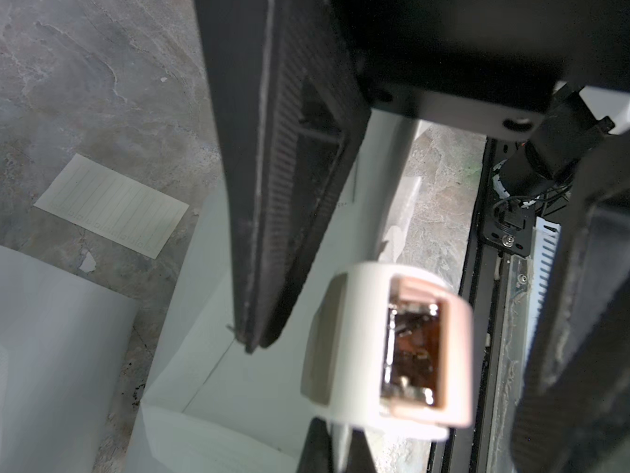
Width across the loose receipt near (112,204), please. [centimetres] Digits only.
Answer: 6.8
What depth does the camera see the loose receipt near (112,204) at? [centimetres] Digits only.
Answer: 34.7
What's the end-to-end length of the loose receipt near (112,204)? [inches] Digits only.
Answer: 5.5
